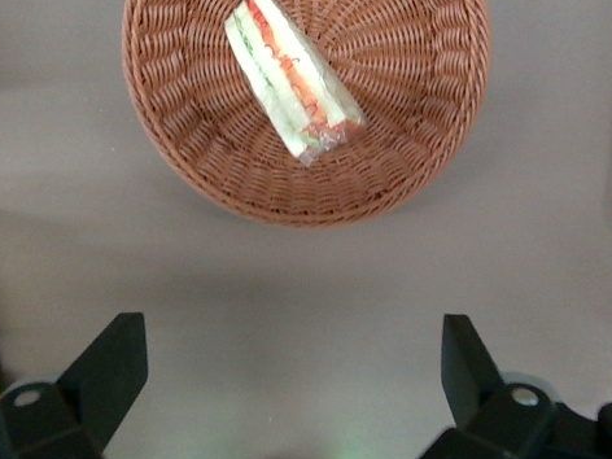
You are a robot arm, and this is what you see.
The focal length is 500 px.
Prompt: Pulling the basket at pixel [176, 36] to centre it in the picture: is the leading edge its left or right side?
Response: right

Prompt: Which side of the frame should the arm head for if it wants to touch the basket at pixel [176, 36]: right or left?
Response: left

